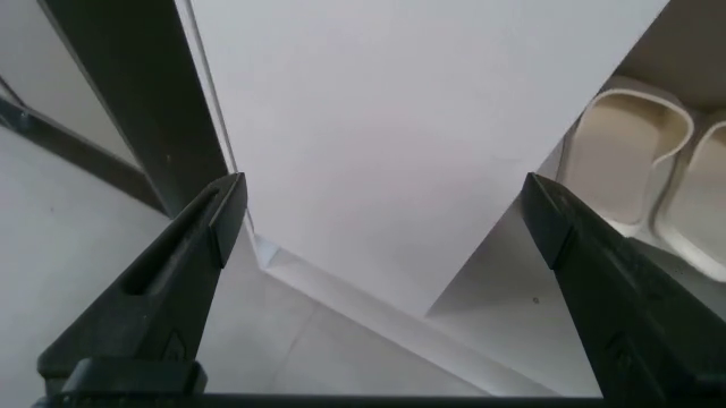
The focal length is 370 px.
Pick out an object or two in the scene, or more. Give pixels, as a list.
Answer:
- cream slippers (624, 136)

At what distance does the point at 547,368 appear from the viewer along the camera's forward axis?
0.47 m
